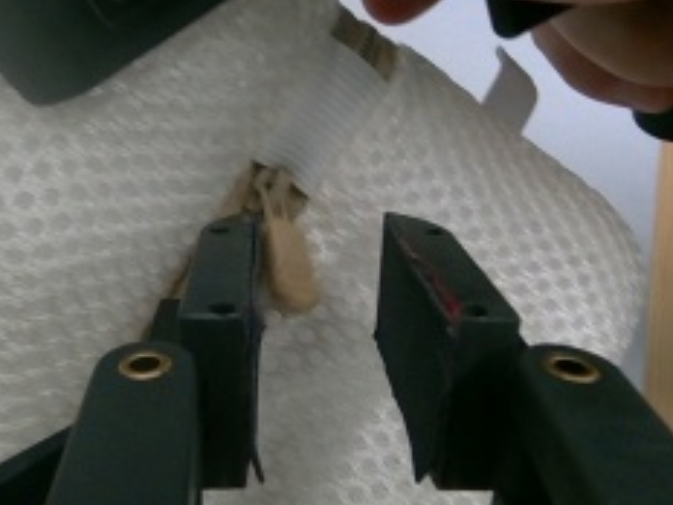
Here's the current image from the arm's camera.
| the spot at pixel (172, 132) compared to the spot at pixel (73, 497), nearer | The spot at pixel (73, 497). |
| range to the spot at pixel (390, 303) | 9.3 centimetres. |
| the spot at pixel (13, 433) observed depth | 12.2 centimetres. |
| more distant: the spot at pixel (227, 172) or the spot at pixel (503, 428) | The spot at pixel (227, 172). |
